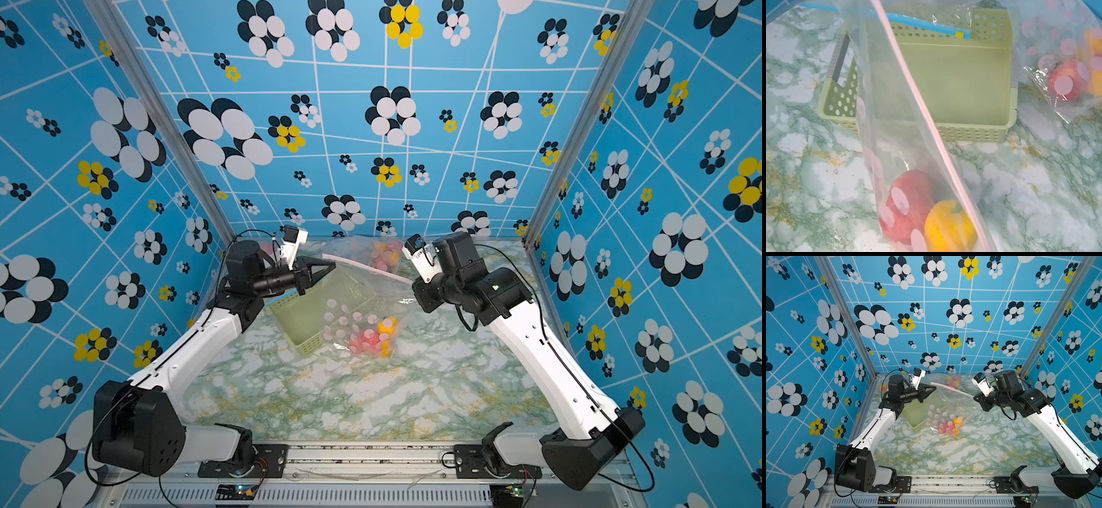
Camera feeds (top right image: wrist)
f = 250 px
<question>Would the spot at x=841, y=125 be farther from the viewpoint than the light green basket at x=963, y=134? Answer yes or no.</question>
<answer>yes</answer>
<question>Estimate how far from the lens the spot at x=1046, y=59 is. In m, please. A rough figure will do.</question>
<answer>roughly 0.39 m</answer>
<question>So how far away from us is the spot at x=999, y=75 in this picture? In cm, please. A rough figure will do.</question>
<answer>roughly 48 cm</answer>
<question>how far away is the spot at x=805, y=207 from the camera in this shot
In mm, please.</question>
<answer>roughly 448 mm</answer>
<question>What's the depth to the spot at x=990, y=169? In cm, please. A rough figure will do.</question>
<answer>roughly 42 cm</answer>
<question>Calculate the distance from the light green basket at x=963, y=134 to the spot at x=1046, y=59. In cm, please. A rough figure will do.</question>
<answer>roughly 18 cm</answer>
